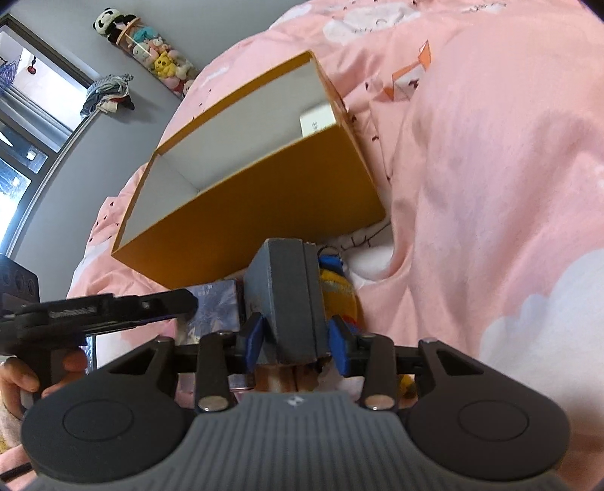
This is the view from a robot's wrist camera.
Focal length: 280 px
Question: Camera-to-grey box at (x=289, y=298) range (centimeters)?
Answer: 13.7 cm

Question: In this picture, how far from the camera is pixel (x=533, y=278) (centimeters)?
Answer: 9.3 cm

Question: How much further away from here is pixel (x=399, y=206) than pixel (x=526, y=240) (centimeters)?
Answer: 11.2 cm

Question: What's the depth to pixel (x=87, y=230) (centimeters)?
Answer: 122.9 cm

